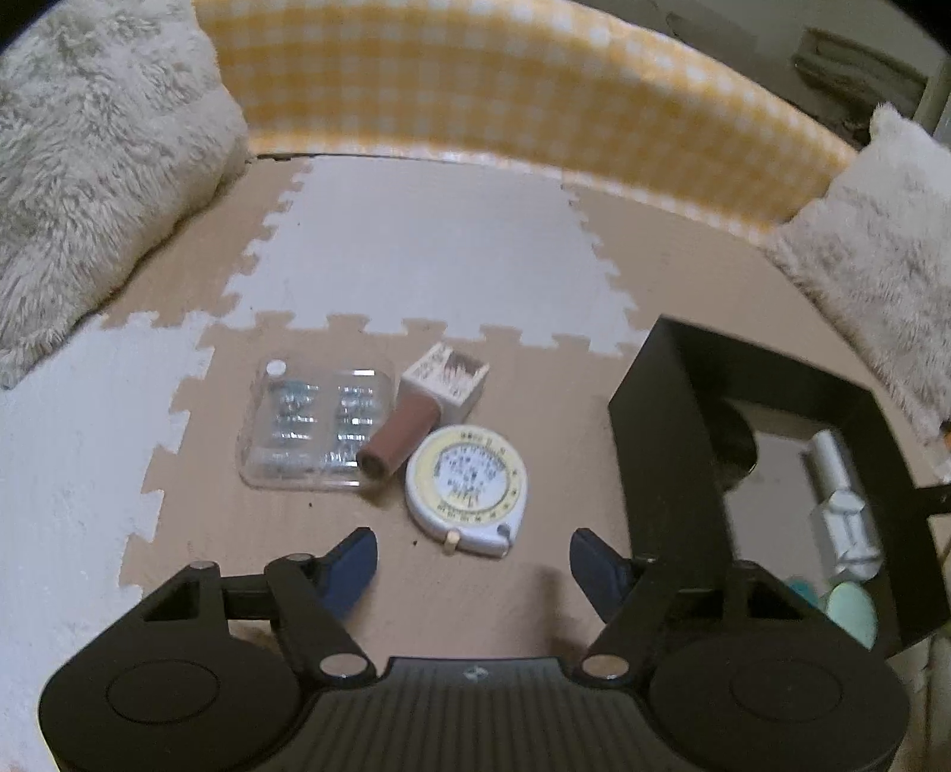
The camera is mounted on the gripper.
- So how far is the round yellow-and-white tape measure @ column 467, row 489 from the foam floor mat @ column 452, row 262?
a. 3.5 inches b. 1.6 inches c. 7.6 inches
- c
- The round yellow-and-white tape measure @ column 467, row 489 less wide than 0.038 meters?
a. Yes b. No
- b
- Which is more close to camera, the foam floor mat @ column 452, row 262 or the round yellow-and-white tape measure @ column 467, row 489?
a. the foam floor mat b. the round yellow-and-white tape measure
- b
